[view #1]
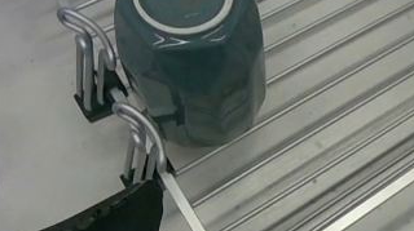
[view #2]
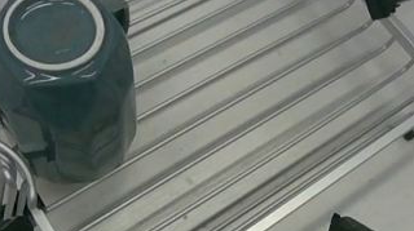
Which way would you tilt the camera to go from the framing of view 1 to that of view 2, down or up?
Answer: Up
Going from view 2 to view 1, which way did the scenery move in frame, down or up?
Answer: Up
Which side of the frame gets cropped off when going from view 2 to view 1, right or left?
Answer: Right
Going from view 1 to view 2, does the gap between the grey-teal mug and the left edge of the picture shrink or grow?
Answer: Shrink
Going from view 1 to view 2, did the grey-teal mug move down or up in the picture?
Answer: Down
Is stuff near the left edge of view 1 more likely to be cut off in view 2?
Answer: Yes
